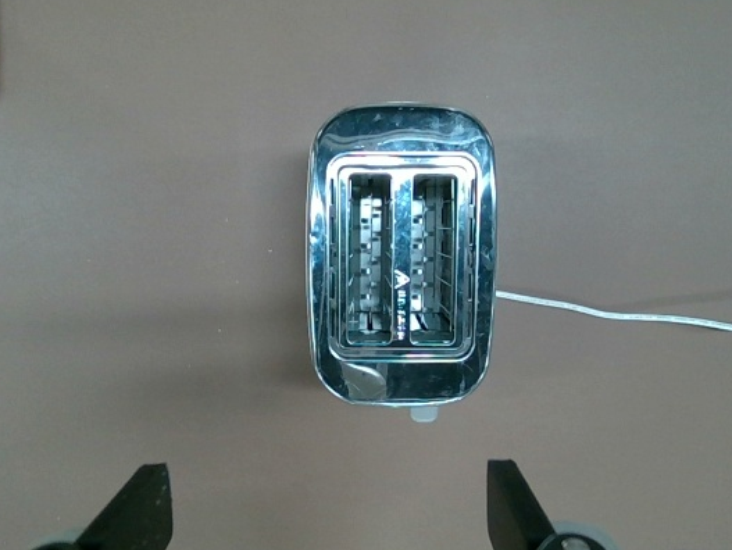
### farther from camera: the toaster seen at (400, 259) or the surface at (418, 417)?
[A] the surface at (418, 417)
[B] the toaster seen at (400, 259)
A

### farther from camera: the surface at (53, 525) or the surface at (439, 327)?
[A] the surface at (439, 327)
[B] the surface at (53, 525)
B

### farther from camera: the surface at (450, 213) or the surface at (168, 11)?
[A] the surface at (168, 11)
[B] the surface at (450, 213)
A

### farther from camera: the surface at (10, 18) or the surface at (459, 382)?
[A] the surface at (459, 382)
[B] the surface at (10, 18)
B

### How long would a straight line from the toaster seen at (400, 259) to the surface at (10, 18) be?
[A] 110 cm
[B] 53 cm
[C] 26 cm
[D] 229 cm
B

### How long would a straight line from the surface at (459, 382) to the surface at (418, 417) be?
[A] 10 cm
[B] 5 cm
A

